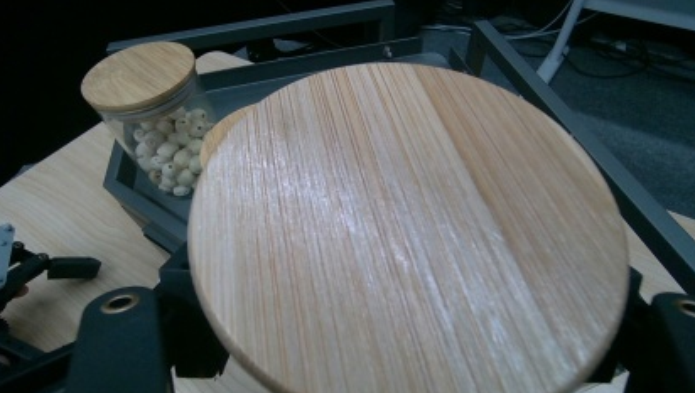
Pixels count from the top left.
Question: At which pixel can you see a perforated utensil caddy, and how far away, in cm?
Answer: No perforated utensil caddy in view.

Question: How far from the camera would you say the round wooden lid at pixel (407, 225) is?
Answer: 7.1 cm.

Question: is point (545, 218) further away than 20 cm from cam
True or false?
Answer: False.

